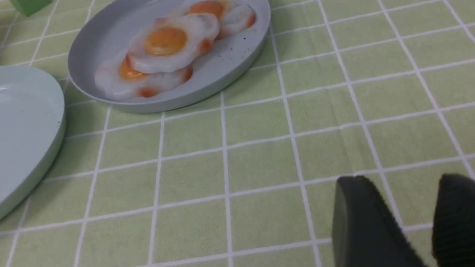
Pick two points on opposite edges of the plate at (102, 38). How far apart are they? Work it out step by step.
Physical size ≈ 18.3 cm
Opposite edges: (71, 77), (270, 11)
Apparent size = √((270 − 71)² + (77 − 11)²) = 210 px
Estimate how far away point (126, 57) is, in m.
0.392
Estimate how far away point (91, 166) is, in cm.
32.9
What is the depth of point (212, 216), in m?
0.275
